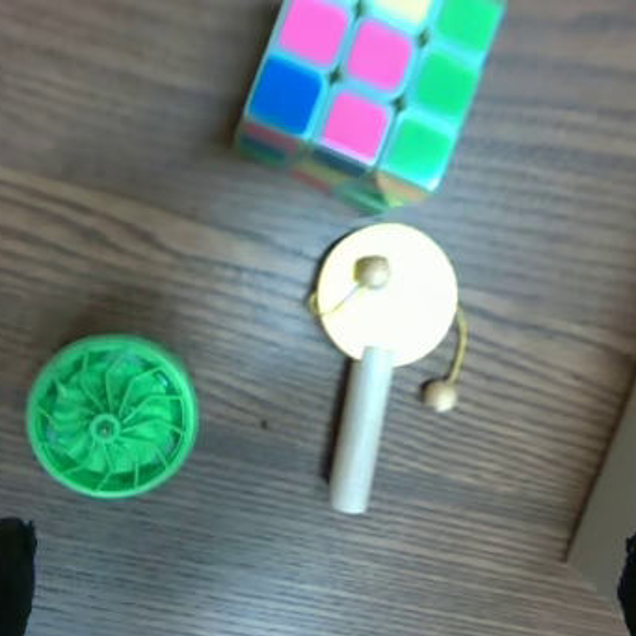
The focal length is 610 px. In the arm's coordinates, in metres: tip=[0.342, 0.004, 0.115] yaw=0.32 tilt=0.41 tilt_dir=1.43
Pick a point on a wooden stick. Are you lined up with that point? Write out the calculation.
Wooden stick: pixel (382, 317)
Going straight down, the gripper lands at: (263, 398)
Offset right in the image ≈ 0.041 m
Offset up in the image ≈ 0.031 m
Image right, in the arm's axes = (cos(yaw), sin(yaw)) = (cos(0.32), sin(0.32)) = (0.949, 0.315)
Image up, in the arm's axes = (-sin(yaw), cos(yaw)) = (-0.315, 0.949)
Move = offset right * image right + offset up * image up = 0.041 * (0.949, 0.315) + 0.031 * (-0.315, 0.949) = (0.029, 0.042) m
Goal = tip + move = (0.342, 0.004) + (0.029, 0.042) = (0.371, 0.046) m
Distance to move = sqrt(0.029^2 + 0.042^2) = 0.051 m
Lined up (within 0.02 m)? 0.051 >= 0.02, so no
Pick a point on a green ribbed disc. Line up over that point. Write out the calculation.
Green ribbed disc: pixel (112, 415)
Going straight down, the gripper lands at: (263, 398)
Offset right in the image ≈ -0.046 m
Offset up in the image ≈ 0.003 m
Image right, in the arm's axes = (cos(yaw), sin(yaw)) = (cos(0.32), sin(0.32)) = (0.949, 0.315)
Image up, in the arm's axes = (-sin(yaw), cos(yaw)) = (-0.315, 0.949)
Move = offset right * image right + offset up * image up = -0.046 * (0.949, 0.315) + 0.003 * (-0.315, 0.949) = (-0.045, -0.012) m
Goal = tip + move = (0.342, 0.004) + (-0.045, -0.012) = (0.297, -0.008) m
Distance to move = sqrt((-0.045)^2 + (-0.012)^2) = 0.047 m
Lined up before the move (within 0.02 m)? 0.047 >= 0.02, so no
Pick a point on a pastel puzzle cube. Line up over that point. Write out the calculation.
Pastel puzzle cube: pixel (371, 90)
Going straight down, the gripper lands at: (263, 398)
Offset right in the image ≈ 0.024 m
Offset up in the image ≈ 0.092 m
Image right, in the arm's axes = (cos(yaw), sin(yaw)) = (cos(0.32), sin(0.32)) = (0.949, 0.315)
Image up, in the arm's axes = (-sin(yaw), cos(yaw)) = (-0.315, 0.949)
Move = offset right * image right + offset up * image up = 0.024 * (0.949, 0.315) + 0.092 * (-0.315, 0.949) = (-0.006, 0.095) m
Goal = tip + move = (0.342, 0.004) + (-0.006, 0.095) = (0.336, 0.099) m
Distance to move = sqrt((-0.006)^2 + 0.095^2) = 0.095 m
Lined up before the move (within 0.02 m)? 0.095 >= 0.02, so no
